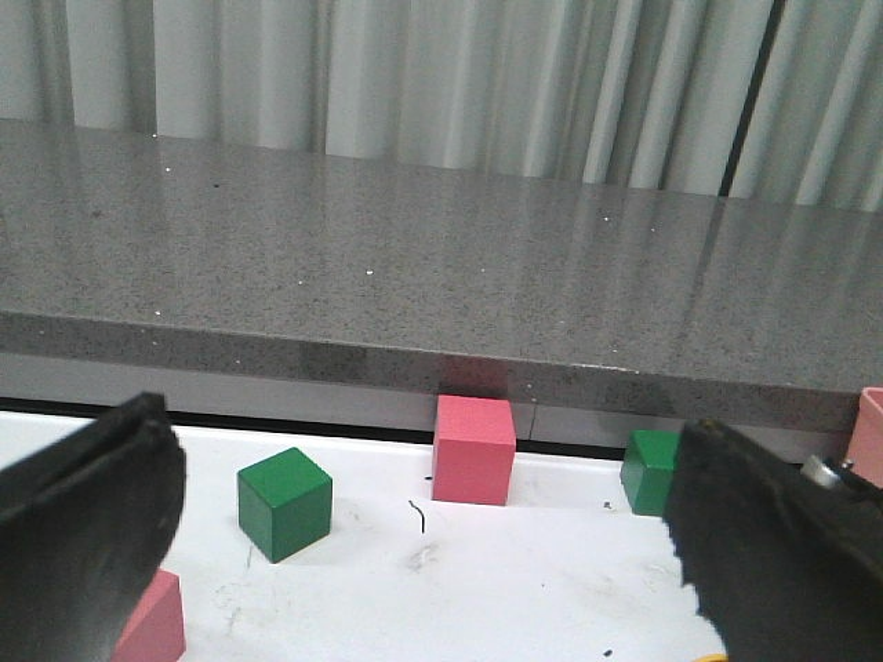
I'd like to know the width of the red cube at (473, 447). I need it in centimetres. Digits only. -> 6.1
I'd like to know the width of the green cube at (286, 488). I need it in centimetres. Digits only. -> 7.3
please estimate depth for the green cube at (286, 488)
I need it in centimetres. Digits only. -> 46.0
